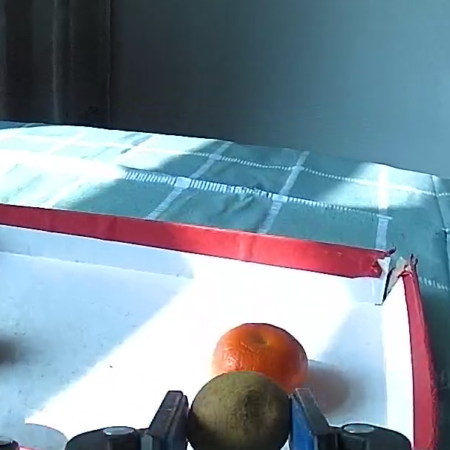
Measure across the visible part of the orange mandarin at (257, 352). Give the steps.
Real size: about 4.2 cm
Edges: (216, 343), (307, 364)
Size in the image = sqrt((307 - 216)^2 + (364 - 343)^2) = 93 px
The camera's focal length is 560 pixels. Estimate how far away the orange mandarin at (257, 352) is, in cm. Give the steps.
Distance = focal length * real size / size in the image = 560 * 4.2 / 93 = 25.3 cm
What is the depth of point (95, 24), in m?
1.257
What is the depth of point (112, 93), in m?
1.354
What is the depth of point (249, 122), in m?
1.206
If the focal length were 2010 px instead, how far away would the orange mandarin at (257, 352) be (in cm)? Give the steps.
Distance = focal length * real size / size in the image = 2010 * 4.2 / 93 = 90.8 cm
